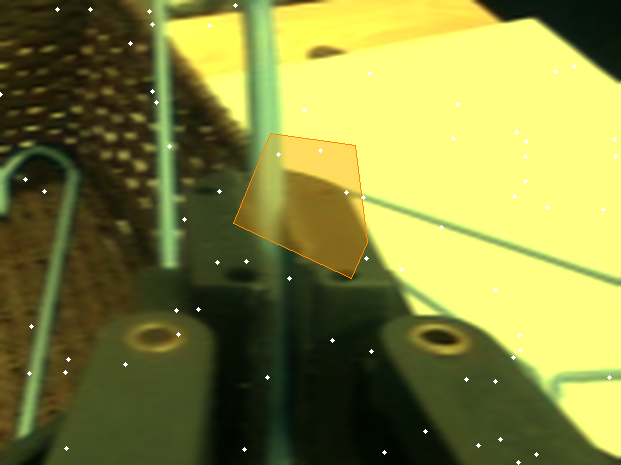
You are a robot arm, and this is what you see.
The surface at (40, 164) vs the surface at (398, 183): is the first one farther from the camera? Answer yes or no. no
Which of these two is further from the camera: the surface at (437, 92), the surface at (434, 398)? Seen from the camera, of the surface at (437, 92) and the surface at (434, 398) the further one is the surface at (437, 92).
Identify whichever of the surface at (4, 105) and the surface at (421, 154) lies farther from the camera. Between the surface at (4, 105) and the surface at (421, 154), the more distant from the lens is the surface at (421, 154).
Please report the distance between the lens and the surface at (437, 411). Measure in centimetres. The surface at (437, 411) appears at a camera distance of 6.9 centimetres.
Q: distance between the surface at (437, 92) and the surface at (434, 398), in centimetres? In the real scene, the surface at (437, 92) and the surface at (434, 398) are separated by 53.8 centimetres, point to point.
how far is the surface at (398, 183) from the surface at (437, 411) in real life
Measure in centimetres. Measured point to point, the surface at (437, 411) and the surface at (398, 183) are 42.1 centimetres apart.
